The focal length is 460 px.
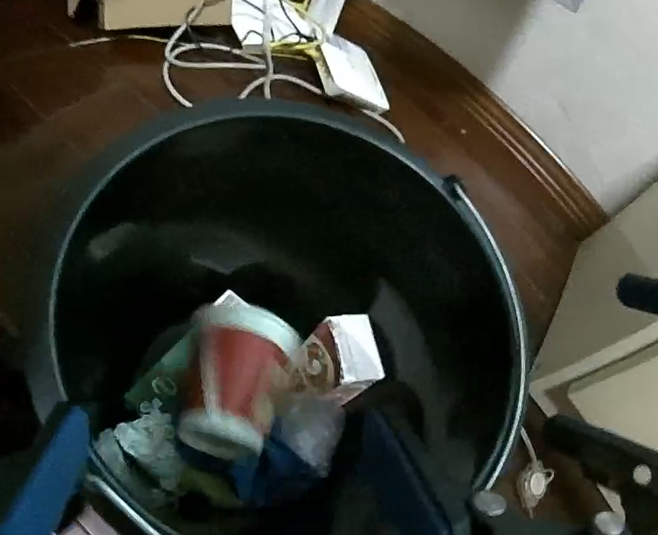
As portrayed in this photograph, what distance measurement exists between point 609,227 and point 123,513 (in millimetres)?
789

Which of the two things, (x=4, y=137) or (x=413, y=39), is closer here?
(x=4, y=137)

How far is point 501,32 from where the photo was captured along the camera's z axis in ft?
2.095

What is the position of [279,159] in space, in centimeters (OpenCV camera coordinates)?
(-2.8, -6.5, 26.7)

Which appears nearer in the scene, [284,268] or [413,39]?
[284,268]

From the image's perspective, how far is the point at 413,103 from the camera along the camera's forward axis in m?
0.728

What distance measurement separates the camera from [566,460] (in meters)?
0.514

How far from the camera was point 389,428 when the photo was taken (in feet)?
0.352

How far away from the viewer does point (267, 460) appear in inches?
11.51

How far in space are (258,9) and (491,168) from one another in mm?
452

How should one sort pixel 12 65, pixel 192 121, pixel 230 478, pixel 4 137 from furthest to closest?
pixel 12 65 → pixel 4 137 → pixel 230 478 → pixel 192 121

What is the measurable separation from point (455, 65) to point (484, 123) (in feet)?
0.363

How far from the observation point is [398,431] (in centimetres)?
10.6

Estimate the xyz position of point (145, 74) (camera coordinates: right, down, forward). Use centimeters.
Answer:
(-23.8, -27.0, 54.7)

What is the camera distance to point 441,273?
0.930 ft

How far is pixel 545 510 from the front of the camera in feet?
1.545

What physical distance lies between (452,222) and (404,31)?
1.995ft

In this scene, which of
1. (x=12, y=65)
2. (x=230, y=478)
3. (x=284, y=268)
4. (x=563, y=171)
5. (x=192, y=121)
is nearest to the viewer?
(x=192, y=121)

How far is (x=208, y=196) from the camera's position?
10.59 inches

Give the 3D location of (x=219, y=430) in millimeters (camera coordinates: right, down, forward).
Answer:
(-63, 97, 253)

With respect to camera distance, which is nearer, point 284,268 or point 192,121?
point 192,121

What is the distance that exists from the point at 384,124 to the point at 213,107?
481 mm

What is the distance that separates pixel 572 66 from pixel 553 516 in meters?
0.635
